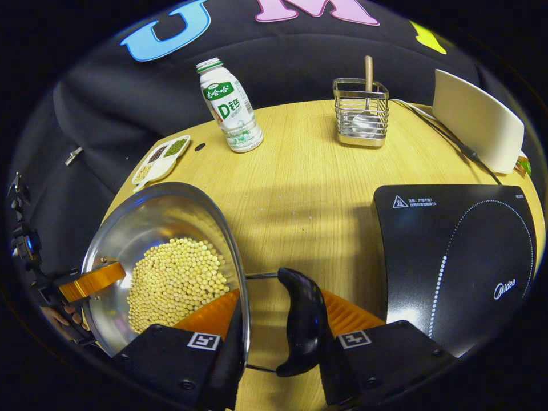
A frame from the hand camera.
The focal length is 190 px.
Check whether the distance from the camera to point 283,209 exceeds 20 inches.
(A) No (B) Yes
A

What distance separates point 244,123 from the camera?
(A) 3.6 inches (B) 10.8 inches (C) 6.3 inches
B

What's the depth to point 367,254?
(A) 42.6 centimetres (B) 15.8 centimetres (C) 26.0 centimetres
B

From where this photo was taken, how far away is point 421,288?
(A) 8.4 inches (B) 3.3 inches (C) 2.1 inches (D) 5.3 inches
B

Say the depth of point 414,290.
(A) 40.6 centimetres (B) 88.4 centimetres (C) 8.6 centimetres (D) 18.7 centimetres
C

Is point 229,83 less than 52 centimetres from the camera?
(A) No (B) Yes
B

